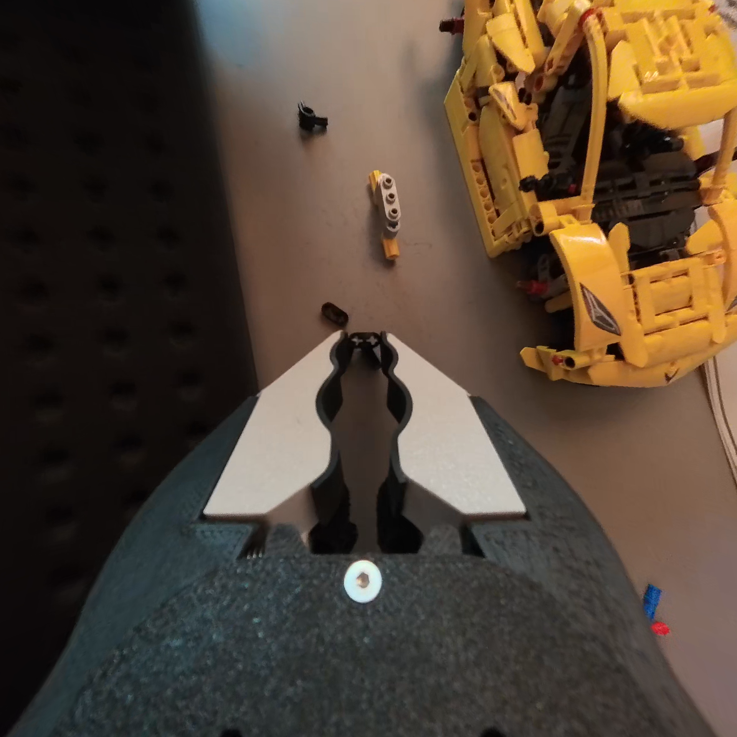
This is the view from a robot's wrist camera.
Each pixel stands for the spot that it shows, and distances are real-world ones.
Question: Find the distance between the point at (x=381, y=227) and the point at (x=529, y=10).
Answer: approx. 11.5 cm

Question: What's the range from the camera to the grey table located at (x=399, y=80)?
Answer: approx. 18.6 cm

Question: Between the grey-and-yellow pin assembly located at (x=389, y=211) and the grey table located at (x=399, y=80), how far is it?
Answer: approx. 10.0 cm

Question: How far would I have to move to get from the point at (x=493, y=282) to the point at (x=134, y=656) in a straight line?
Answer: approx. 19.8 cm

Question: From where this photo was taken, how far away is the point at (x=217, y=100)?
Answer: approx. 16.6 cm

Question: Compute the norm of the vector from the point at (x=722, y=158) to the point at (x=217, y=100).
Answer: approx. 25.5 cm

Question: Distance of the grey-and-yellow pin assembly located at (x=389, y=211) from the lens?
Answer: approx. 15.5 cm

